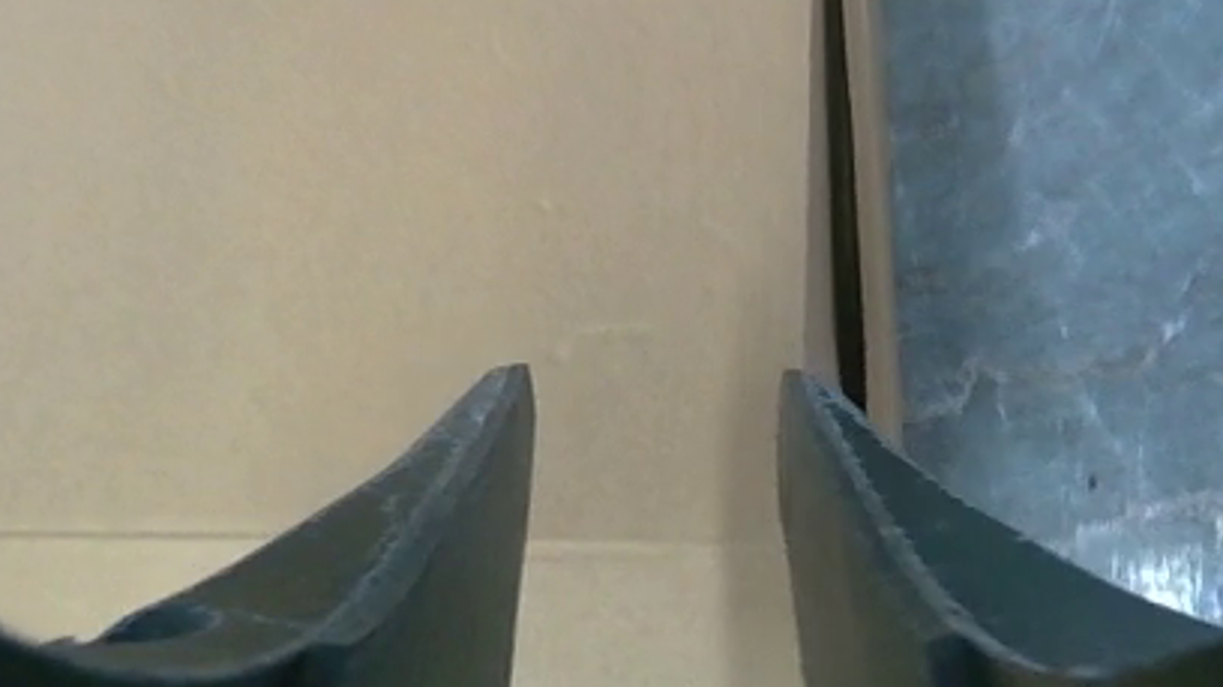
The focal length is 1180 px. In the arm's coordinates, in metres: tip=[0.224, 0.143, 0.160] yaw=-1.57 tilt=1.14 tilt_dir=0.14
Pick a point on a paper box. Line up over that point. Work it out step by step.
Paper box: at (250, 142)
Where the gripper would land: (746, 430)
Error right in the picture ≈ -0.111 m
Error up in the picture ≈ 0.066 m
Picture right, in the arm's axes = (cos(yaw), sin(yaw)) = (cos(-1.57), sin(-1.57)) = (0.001, -1.000)
Picture up, in the arm's axes = (-sin(yaw), cos(yaw)) = (1.000, 0.001)
Move = error right × picture right + error up × picture up = -0.111 × (0.001, -1.000) + 0.066 × (1.000, 0.001) = (0.066, 0.111) m
Goal = tip + move = (0.224, 0.143) + (0.066, 0.111) = (0.290, 0.254) m
Length of the move = √(0.066² + 0.111²) = 0.129 m
Already lined up (within 0.02 m)? 0.129 ≥ 0.02, so no
